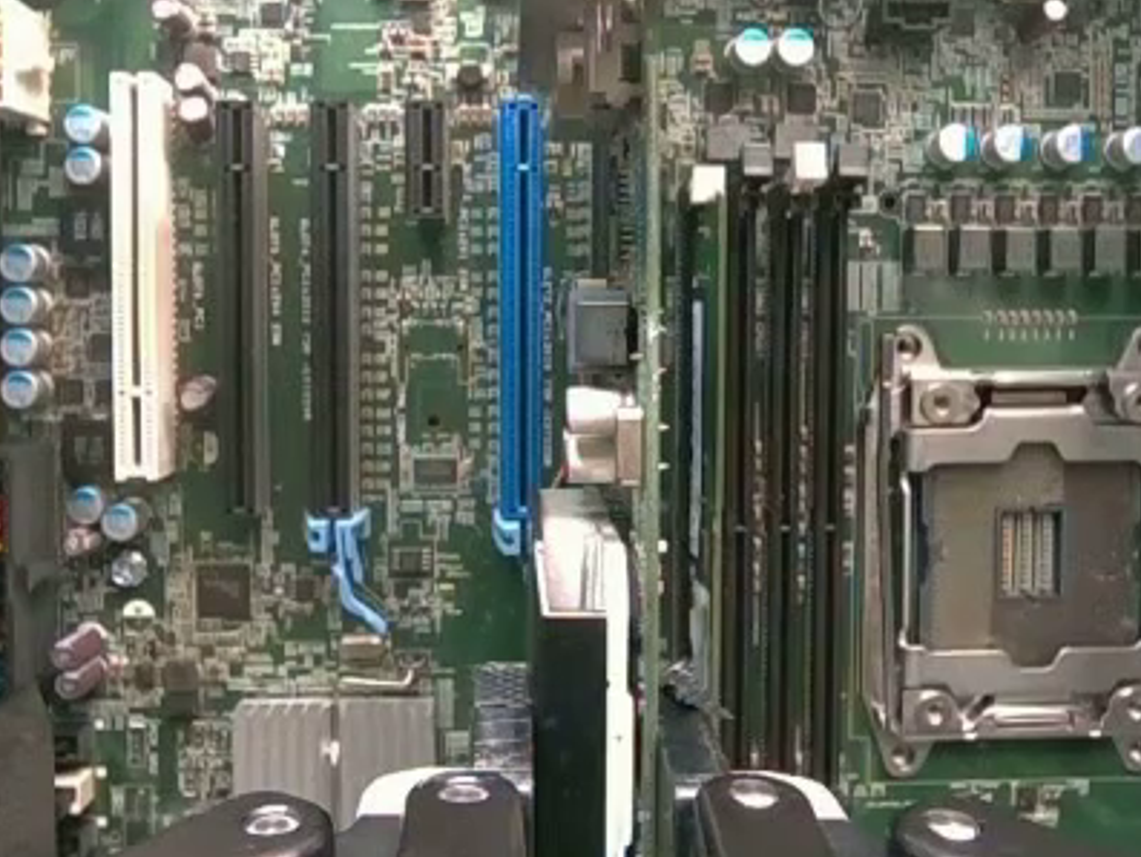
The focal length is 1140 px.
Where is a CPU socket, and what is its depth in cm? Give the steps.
Position in the image: (1027, 490)
Opposite edges: (1027, 369), (1027, 737)
Span in the image = 737 - 369 = 368 px
True span ≈ 8.4 cm
Depth = focal length · true span / span in the image = 1140 · 8.4 / 368 = 26.0 cm
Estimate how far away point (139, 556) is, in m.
0.251
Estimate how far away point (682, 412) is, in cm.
25.1
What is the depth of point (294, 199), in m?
0.251
